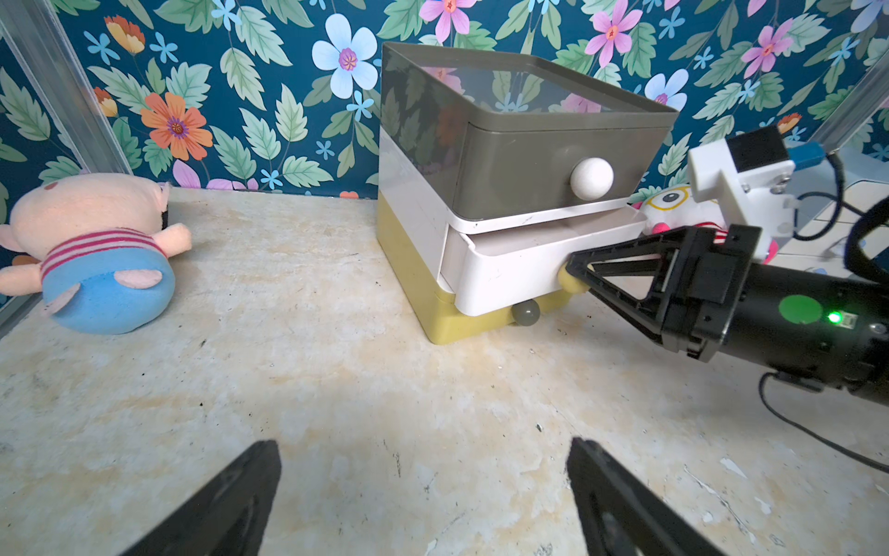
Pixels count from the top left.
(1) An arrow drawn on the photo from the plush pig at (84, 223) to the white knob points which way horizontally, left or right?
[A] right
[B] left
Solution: [A]
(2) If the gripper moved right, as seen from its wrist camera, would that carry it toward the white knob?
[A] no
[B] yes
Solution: [B]
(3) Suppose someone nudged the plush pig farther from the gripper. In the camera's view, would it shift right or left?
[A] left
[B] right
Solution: [A]
